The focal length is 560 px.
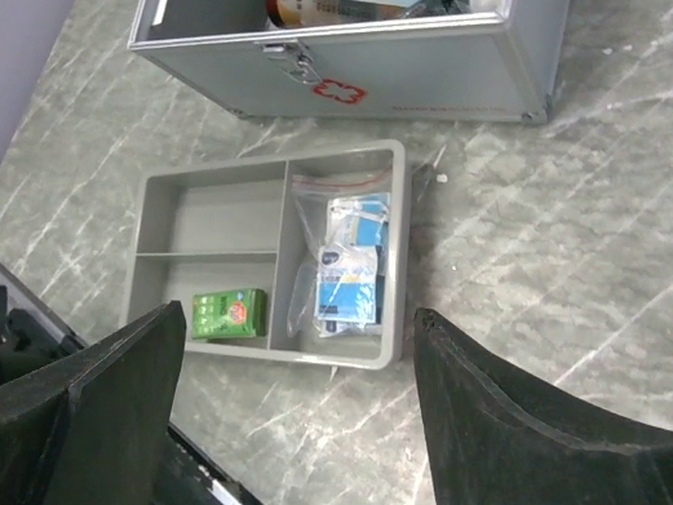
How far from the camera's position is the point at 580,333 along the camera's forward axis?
1.034 ft

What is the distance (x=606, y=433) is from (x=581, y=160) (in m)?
0.297

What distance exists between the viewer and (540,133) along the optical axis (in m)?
0.348

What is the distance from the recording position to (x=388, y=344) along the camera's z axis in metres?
0.331

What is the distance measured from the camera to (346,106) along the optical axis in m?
0.390

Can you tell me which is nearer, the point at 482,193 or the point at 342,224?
the point at 482,193

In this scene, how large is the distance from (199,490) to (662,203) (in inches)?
14.25

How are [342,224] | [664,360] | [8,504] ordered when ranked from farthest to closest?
1. [342,224]
2. [664,360]
3. [8,504]

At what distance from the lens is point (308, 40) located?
0.985 ft

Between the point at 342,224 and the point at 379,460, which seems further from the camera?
the point at 342,224

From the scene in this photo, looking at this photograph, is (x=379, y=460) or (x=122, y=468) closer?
(x=122, y=468)

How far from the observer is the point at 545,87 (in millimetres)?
329

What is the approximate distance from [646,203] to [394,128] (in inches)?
6.54

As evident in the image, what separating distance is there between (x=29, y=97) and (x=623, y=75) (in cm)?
64.5

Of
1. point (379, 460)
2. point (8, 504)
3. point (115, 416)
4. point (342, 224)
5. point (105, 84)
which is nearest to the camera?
point (8, 504)

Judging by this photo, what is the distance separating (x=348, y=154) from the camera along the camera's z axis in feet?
1.229

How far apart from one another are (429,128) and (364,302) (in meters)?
0.127

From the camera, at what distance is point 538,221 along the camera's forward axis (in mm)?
338

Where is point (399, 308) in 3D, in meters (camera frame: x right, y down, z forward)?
(0.038, 0.034, 0.346)

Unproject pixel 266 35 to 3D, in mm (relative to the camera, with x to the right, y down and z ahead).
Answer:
(-39, -121, 309)

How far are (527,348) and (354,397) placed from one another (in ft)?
0.378

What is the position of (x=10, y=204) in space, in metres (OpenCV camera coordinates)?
(-0.366, -0.054, 0.612)

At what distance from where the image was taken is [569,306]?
32.1 cm
